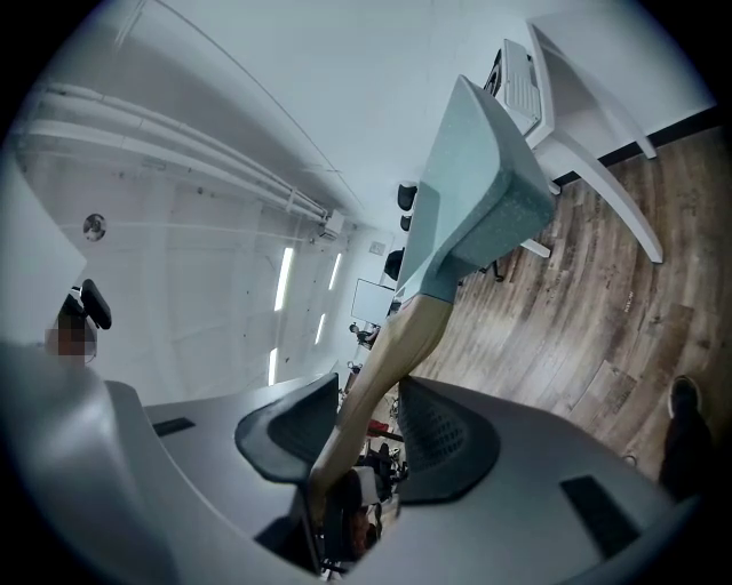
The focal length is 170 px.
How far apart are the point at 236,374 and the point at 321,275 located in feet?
13.346

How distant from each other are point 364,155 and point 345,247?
4.567 metres

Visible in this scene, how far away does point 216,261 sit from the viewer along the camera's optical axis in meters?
2.438

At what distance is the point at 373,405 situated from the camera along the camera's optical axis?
94 millimetres

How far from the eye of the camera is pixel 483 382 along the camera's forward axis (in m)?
1.206

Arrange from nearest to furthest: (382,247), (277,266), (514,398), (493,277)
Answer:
(514,398)
(493,277)
(277,266)
(382,247)

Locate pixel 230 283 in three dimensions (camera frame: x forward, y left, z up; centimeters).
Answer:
(285.2, 273.2, 16.5)

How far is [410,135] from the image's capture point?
1.060 meters

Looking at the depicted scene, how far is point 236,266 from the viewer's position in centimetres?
286.6

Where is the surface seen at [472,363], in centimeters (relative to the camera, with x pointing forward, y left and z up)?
(148.0, -102.0, -70.8)

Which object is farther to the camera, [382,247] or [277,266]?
[382,247]

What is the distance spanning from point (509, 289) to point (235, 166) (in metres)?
2.957

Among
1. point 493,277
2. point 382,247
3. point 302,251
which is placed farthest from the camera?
point 382,247

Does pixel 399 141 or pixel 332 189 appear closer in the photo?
pixel 399 141

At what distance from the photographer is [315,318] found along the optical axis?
6434mm

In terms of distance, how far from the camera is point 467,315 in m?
1.967

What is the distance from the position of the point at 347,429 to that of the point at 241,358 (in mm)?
4975

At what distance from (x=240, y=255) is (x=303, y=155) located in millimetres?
2223

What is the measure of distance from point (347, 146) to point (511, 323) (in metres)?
2.248

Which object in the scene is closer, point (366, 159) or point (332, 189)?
point (366, 159)

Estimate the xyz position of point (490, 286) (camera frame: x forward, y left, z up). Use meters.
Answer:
(1.628, -1.293, 0.065)

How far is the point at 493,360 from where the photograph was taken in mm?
1191

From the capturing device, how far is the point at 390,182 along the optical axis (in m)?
2.095
